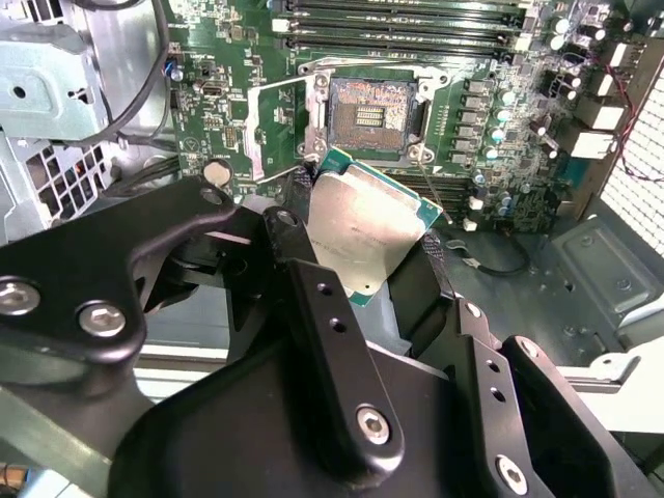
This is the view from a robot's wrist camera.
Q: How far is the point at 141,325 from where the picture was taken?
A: About 6.5 centimetres.
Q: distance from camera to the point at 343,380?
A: 6.8 centimetres or so.
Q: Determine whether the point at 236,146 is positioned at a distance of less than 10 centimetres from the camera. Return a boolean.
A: false
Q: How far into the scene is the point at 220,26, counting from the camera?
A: Around 26.2 centimetres.
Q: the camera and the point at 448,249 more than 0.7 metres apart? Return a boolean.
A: false
